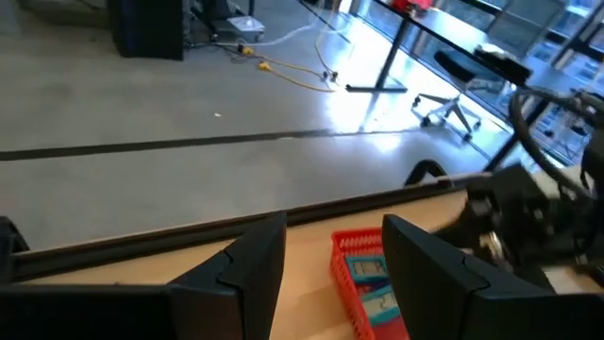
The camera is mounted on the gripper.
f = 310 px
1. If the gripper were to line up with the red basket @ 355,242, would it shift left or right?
Easy: right.
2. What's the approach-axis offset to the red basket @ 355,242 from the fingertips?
About 25.2 cm along the axis.
